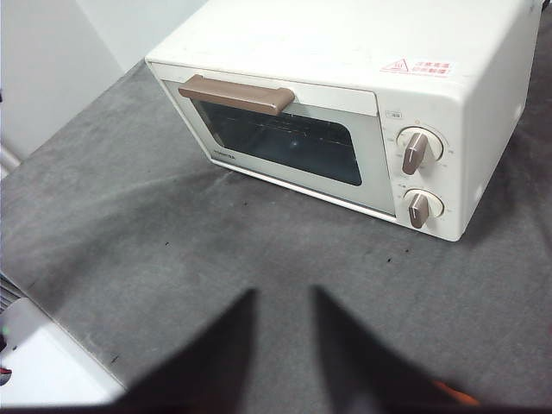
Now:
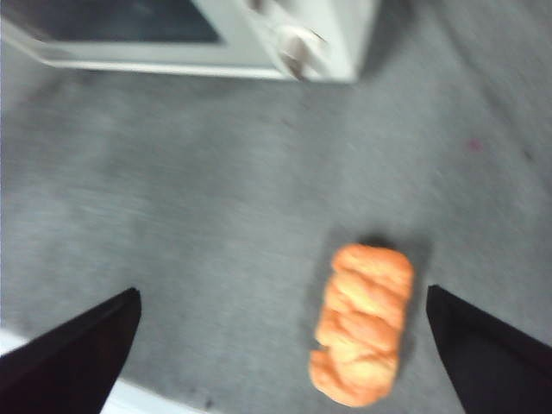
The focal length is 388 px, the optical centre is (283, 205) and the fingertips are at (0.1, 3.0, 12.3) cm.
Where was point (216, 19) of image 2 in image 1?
[365, 169]
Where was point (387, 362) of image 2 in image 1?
out of view
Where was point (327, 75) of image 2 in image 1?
[436, 233]
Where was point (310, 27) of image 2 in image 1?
[438, 196]
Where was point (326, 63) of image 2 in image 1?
[439, 224]
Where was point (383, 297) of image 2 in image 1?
out of view
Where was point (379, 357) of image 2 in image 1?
out of view
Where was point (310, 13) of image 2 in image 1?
[441, 187]
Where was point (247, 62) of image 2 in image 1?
[372, 205]
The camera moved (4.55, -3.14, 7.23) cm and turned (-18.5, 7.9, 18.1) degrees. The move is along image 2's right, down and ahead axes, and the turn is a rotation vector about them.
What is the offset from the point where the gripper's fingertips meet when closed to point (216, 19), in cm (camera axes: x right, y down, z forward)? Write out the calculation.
Same point in image 1: (365, 169)
Lens distortion: small
Without the rotation = (365, 169) rotated by (18.5, -7.9, -18.1) degrees = (279, 20)
Disparity in x = 279 - 216 = 63 px
Pixels from centre = 279 - 283 = -4 px
Depth = (focal length * move right - pixels from centre * move ahead) / disparity = (388 * 4.55 - (-4) * 7.23) / 63 = (1765.4 - (-28.92)) / 63 = 1794.32 / 63 = 28.5 cm
Right of the camera = (x - centre x) * depth / focal length = (216 - 283) * 28.5 / 388 = -4.9 cm
Down from the camera = (y - centre y) * depth / focal length = (19 - 205) * 28.5 / 388 = -13.7 cm
Offset = (right, down, depth) - fingertips = (-4.9, -13.7, 28.5) - (0.1, 3.0, 12.3) = (-5.0, -16.7, 16.2) cm
Between the fingers? no
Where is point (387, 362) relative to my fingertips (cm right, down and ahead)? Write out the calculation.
Same point in image 1: out of view, so can't triangulate
Estimated depth ≈ 25.2 cm
Right of the camera = (x - centre x) * depth / focal length = (387 - 283) * 25.2 / 388 = 6.8 cm
Down from the camera = (y - centre y) * depth / focal length = (362 - 205) * 25.2 / 388 = 10.2 cm
Offset = (right, down, depth) - fingertips = (6.8, 10.2, 25.2) - (0.1, 3.0, 12.3) = (6.7, 7.2, 12.9) cm
Between the fingers? no
